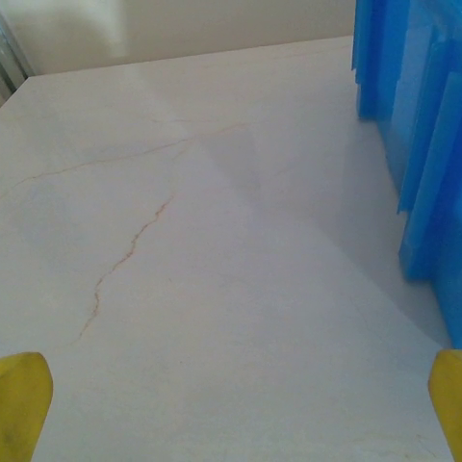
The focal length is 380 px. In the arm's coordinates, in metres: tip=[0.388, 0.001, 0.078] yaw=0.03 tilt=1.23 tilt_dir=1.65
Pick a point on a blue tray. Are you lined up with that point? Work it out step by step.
Blue tray: pixel (447, 67)
Where the gripper would land if lowered straight down: (262, 447)
Offset right in the picture ≈ 0.069 m
Offset up in the picture ≈ 0.074 m
Picture right, in the arm's axes = (cos(yaw), sin(yaw)) = (cos(0.03), sin(0.03)) = (1.000, 0.030)
Picture up, in the arm's axes = (-sin(yaw), cos(yaw)) = (-0.030, 1.000)
Move = offset right × picture right + offset up × picture up = 0.069 × (1.000, 0.030) + 0.074 × (-0.030, 1.000) = (0.067, 0.076) m
Goal = tip + move = (0.388, 0.001) + (0.067, 0.076) = (0.455, 0.077) m
Distance to move = √(0.067² + 0.076²) = 0.101 m
Lined up (within 0.02 m)? 0.101 ≥ 0.02, so no
